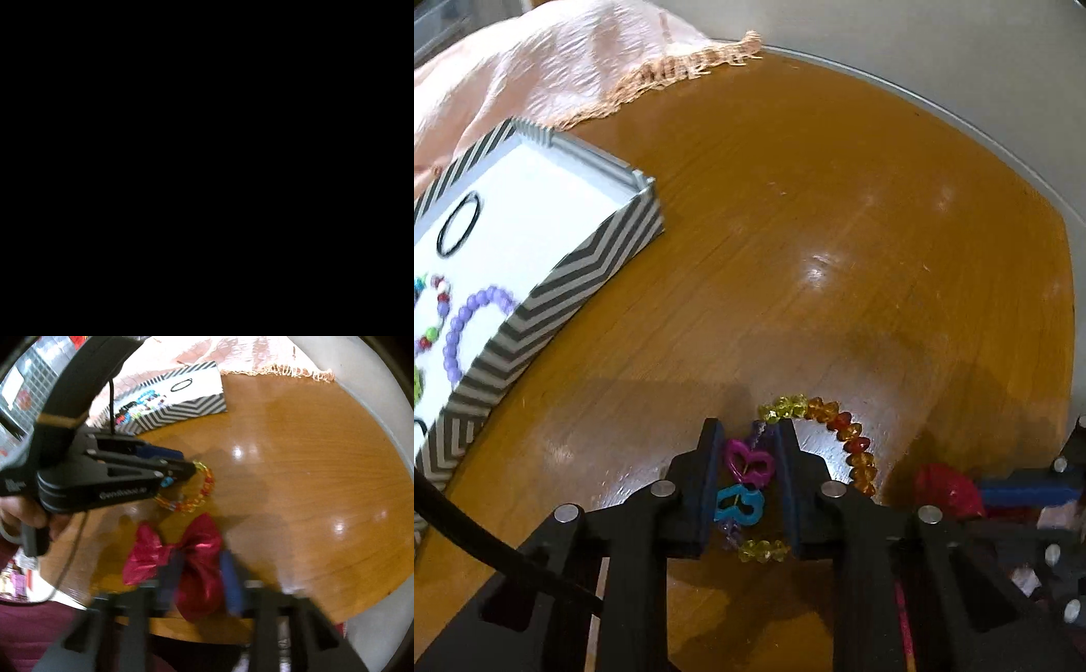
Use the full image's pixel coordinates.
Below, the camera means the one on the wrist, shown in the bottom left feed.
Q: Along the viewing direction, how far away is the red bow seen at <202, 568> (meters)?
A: Roughly 0.113 m from the viewpoint.
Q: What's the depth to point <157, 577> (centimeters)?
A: Roughly 8.4 cm from the viewpoint.
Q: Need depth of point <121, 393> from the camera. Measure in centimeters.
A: Around 35.7 cm.
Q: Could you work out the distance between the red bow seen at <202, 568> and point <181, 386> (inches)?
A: The distance is about 15.4 in.
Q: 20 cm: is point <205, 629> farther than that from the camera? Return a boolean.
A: false
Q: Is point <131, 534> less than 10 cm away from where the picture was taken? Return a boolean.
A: false
